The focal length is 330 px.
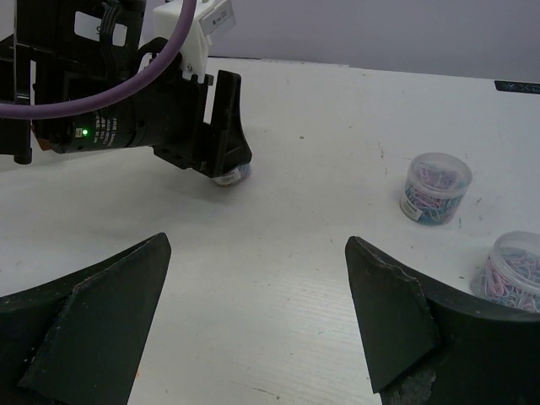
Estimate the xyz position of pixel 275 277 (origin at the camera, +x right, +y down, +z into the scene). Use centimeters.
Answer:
(0.5, 6.9, 32.8)

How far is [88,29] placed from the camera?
0.673 ft

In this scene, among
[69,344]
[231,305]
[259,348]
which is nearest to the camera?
[69,344]

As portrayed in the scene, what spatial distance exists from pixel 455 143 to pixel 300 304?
12.30 inches

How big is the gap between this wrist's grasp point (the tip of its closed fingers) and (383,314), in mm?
65

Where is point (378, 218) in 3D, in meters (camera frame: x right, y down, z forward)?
(0.120, 0.013, 0.367)

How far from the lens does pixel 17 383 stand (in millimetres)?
65

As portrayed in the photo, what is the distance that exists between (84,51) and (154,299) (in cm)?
17.3

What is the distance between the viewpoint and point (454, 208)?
0.34 m

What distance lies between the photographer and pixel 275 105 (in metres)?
0.53

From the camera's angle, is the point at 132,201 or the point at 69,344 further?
the point at 132,201

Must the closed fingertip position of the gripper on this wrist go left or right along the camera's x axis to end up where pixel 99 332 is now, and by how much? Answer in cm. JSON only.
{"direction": "left", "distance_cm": 4.1}

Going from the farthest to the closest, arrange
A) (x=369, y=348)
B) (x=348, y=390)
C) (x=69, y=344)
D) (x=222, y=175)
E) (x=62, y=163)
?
(x=62, y=163) → (x=222, y=175) → (x=348, y=390) → (x=369, y=348) → (x=69, y=344)

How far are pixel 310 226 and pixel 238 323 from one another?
13.0 centimetres

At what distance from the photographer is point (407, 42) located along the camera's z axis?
576 mm

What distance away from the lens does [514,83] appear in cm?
52.8

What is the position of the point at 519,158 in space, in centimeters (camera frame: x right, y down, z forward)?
(31.6, -6.2, 41.4)

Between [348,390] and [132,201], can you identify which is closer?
[348,390]

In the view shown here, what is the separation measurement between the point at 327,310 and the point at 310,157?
215 millimetres

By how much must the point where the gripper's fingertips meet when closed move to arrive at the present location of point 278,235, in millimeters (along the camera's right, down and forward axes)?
(15, 14, 212)

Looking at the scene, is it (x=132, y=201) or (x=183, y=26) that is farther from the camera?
(x=132, y=201)

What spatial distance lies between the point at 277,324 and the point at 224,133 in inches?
7.11

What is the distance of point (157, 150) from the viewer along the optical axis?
0.34 meters

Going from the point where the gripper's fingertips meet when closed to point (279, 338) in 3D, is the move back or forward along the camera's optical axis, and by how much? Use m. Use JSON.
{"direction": "forward", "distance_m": 0.139}

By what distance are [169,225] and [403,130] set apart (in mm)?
343

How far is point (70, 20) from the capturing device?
0.654 feet

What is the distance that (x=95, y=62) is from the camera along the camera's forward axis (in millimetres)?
216
